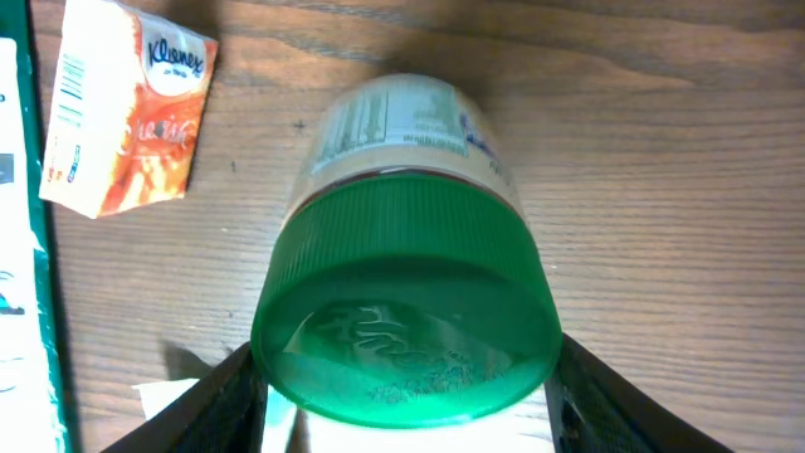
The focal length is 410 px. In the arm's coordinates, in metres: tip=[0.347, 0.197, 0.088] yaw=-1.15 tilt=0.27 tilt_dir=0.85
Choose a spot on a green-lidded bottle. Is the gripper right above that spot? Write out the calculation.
Green-lidded bottle: pixel (406, 332)
Where the gripper would land: (397, 374)
Error right in the image ≈ 0.003 m
Error up in the image ≈ 0.016 m
Image right, in the arm's axes = (cos(yaw), sin(yaw)) = (cos(-1.15), sin(-1.15)) = (0.408, -0.913)
Image up, in the arm's axes = (-sin(yaw), cos(yaw)) = (0.913, 0.408)
Move = error right × image right + error up × image up = 0.003 × (0.408, -0.913) + 0.016 × (0.913, 0.408) = (0.016, 0.004) m
New position = tip + move = (0.347, 0.197) + (0.016, 0.004) = (0.363, 0.201) m
Distance to move = √(0.016² + 0.004²) = 0.016 m
Lined up (within 0.02 m)? 0.016 < 0.02, so yes
